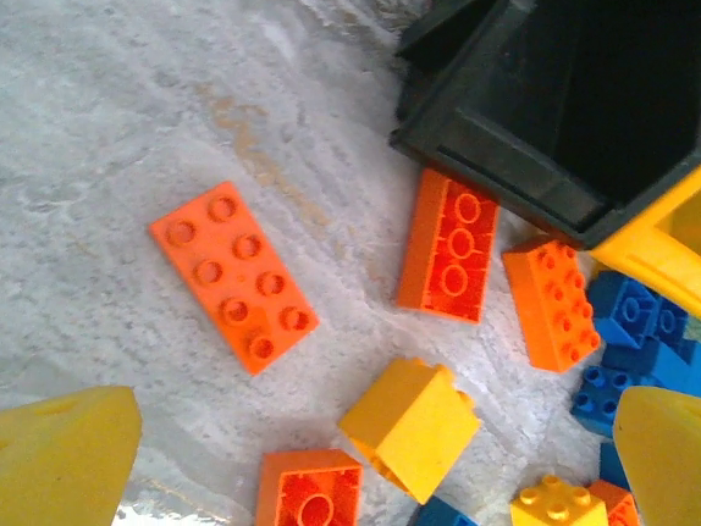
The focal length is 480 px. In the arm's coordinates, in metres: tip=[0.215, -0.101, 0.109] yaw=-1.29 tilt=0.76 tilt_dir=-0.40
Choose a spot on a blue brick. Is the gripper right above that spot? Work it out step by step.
Blue brick: at (612, 471)
Where the gripper would land: (248, 359)
Offset right in the picture ≈ 0.209 m
Offset up in the picture ≈ -0.077 m
Picture right, in the arm's axes = (cos(yaw), sin(yaw)) = (cos(-1.29), sin(-1.29)) = (0.277, -0.961)
Picture up, in the arm's axes = (-sin(yaw), cos(yaw)) = (0.961, 0.277)
Move = offset right × picture right + offset up × picture up = 0.209 × (0.277, -0.961) + (-0.077) × (0.961, 0.277) = (-0.016, -0.222) m
New position = tip + move = (0.215, -0.101) + (-0.016, -0.222) = (0.199, -0.323) m
Length of the move = √((-0.016)² + (-0.222)²) = 0.223 m
Lined up (within 0.02 m)? 0.223 ≥ 0.02, so no
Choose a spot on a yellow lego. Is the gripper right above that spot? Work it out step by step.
Yellow lego: at (410, 425)
Where the gripper would land: (248, 359)
Offset right in the picture ≈ 0.054 m
Offset up in the picture ≈ -0.025 m
Picture right, in the arm's axes = (cos(yaw), sin(yaw)) = (cos(-1.29), sin(-1.29)) = (0.277, -0.961)
Picture up, in the arm's axes = (-sin(yaw), cos(yaw)) = (0.961, 0.277)
Move = offset right × picture right + offset up × picture up = 0.054 × (0.277, -0.961) + (-0.025) × (0.961, 0.277) = (-0.009, -0.059) m
New position = tip + move = (0.215, -0.101) + (-0.009, -0.059) = (0.206, -0.160) m
Length of the move = √((-0.009)² + (-0.059)²) = 0.060 m
Lined up (within 0.02 m)? 0.060 ≥ 0.02, so no
